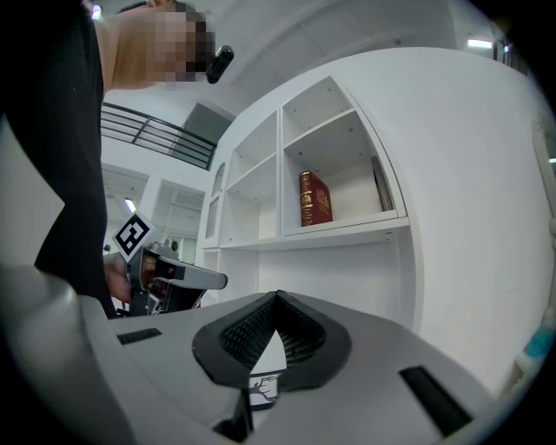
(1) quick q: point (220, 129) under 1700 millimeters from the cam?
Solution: Nope.
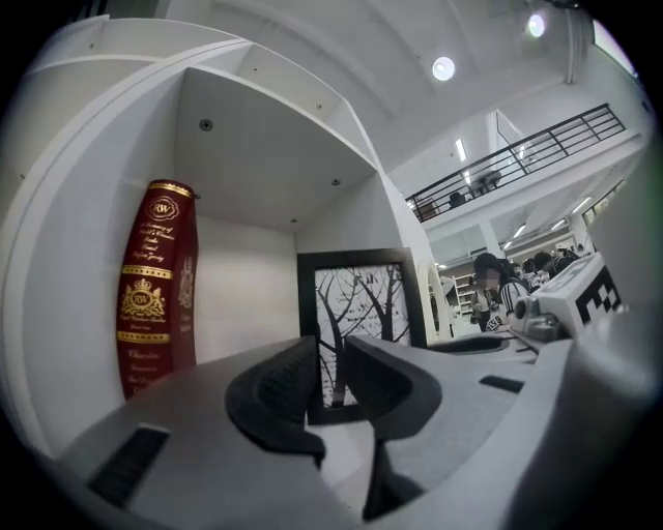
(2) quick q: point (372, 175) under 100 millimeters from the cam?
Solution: Nope.
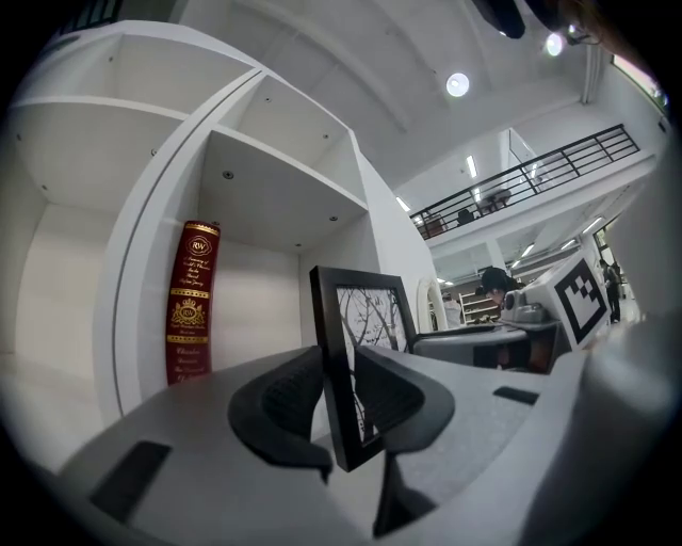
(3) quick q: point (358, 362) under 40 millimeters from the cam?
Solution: Nope.
